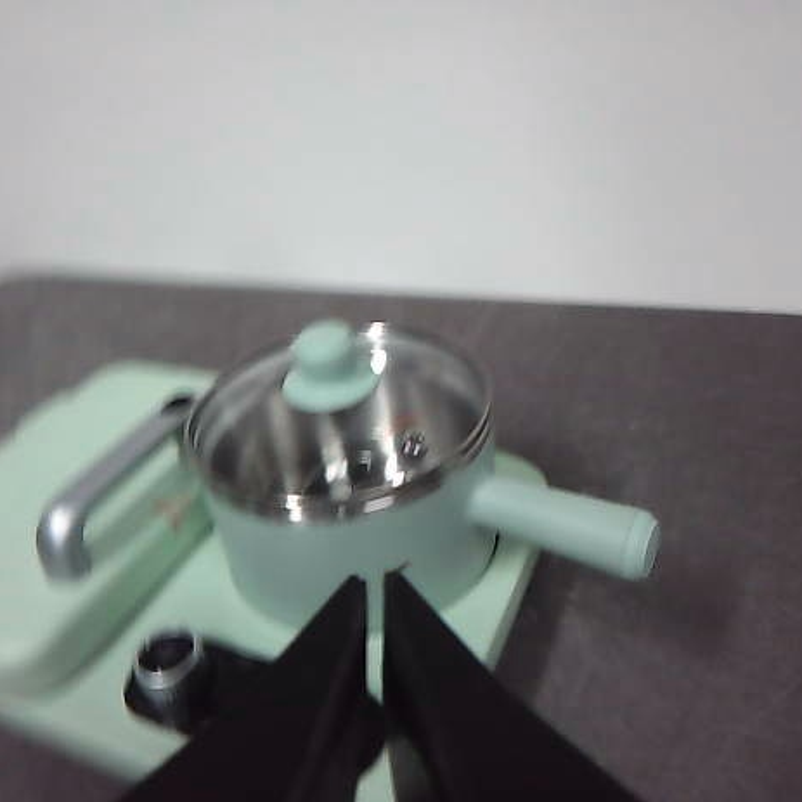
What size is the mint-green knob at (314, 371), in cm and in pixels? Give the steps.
Physical size: about 4.6 cm
Opposite edges: (283, 385), (366, 350)
Size in the image = sqrt((366 - 283)^2 + (385 - 350)^2) = 90 px
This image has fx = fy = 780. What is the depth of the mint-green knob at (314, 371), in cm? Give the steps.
Depth = focal length * physical size / size in the image = 780 * 4.6 / 90 = 39.9 cm
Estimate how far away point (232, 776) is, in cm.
7.1
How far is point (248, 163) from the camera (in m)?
0.841
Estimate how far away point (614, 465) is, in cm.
55.4
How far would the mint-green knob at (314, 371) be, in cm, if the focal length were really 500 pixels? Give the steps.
Depth = focal length * physical size / size in the image = 500 * 4.6 / 90 = 25.6 cm
